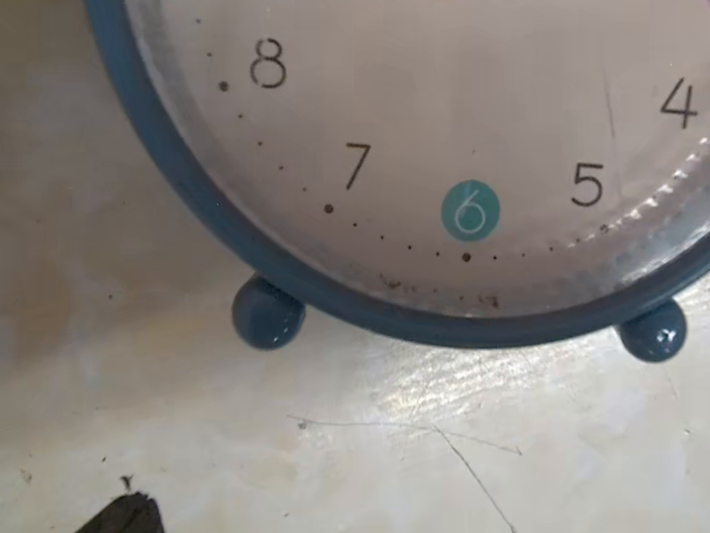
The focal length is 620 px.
Roughly how far is the spot at pixel (231,31) from the spot at pixel (264,447) in the actual scene? Give it in mm.
Just about 92 millimeters.
Find which of the spot at pixel (356,412) and the spot at pixel (231,31) lies farther from the camera.
Farther: the spot at pixel (356,412)
How distant is the spot at pixel (332,71) from the spot at pixel (287,17)? Give it in mm.
Close to 10 millimeters.
distance from camera to the spot at pixel (332,71)? Give it in mm.
The spot at pixel (332,71) sits about 98 millimeters away.
Estimate the distance between the camera and the spot at pixel (339,115). Give it in mm.
100 millimeters, roughly.
How far back from the lens is the spot at pixel (264,447)? Give it in mm.
Roughly 154 millimeters.
